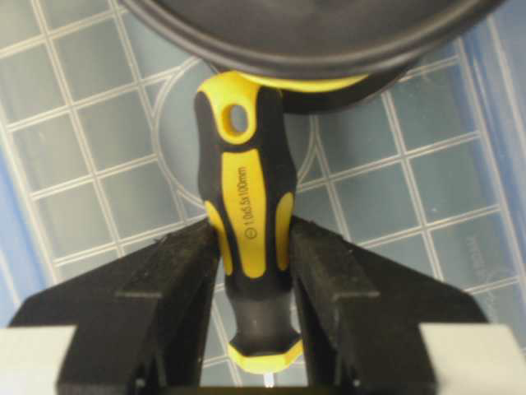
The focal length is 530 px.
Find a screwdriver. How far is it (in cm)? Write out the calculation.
Position in the image: (247, 172)
Edges: (211, 224), (289, 220)
Size in the image = √((289 - 211)² + (224 - 220)²) = 78 px
True size ≈ 1.9 cm
Depth = focal length × true size / size in the image = 530 × 1.9 / 78 = 12.9 cm
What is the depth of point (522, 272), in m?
0.176
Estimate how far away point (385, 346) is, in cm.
7.7
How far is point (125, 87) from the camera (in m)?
0.176
